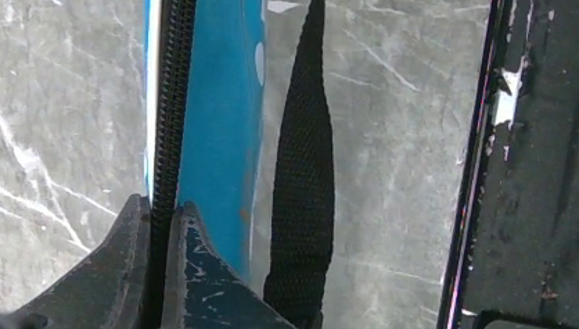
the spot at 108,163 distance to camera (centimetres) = 36
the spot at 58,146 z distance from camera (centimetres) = 36
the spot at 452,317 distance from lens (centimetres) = 36
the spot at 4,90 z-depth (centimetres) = 36
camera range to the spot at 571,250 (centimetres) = 35
